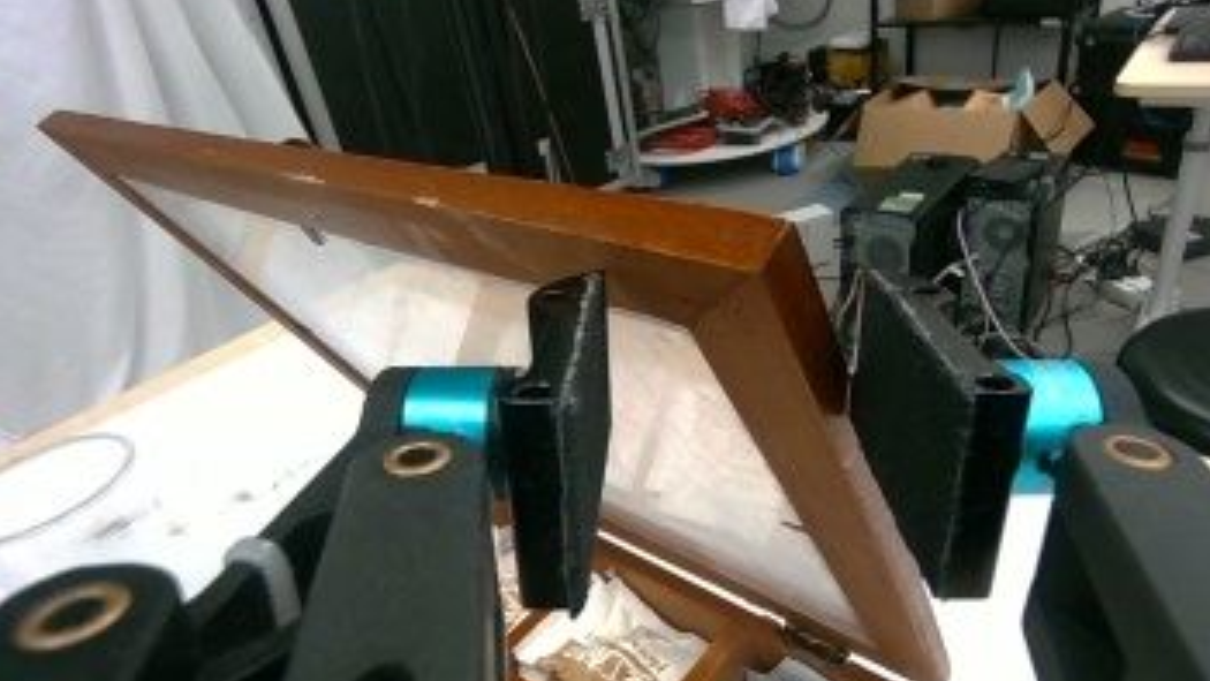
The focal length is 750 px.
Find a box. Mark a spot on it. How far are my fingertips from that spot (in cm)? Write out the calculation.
Where the fingertips would meet: at (732, 419), depth ≈ 11.2 cm
Box: at (935, 115), depth ≈ 228.6 cm
Forward = object depth - fingertip depth = 228.6 - 11.2 = 217.4 cm
Right of the fingertips ≈ 79.0 cm
Down from the fingertips ≈ -80.0 cm
Distance = √(forward² + right² + down²) = √(217.4² + 79.0² + (-80.0)²) = 244.8 cm
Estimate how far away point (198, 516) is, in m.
0.424
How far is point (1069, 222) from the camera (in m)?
2.204
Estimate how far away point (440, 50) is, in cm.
194.4
